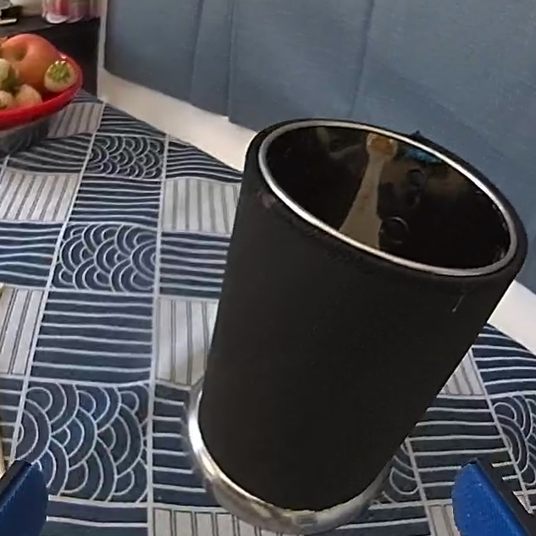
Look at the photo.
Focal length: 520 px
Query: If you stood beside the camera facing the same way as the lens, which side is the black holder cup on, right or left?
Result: right
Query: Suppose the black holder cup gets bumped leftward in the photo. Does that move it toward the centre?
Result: yes
